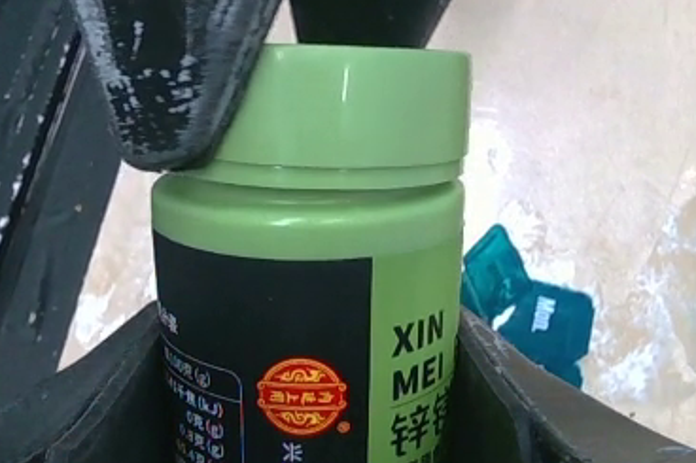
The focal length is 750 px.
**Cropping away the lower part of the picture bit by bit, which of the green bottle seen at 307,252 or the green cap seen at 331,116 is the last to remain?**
the green cap

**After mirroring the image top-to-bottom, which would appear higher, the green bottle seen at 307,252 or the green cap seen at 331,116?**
the green bottle

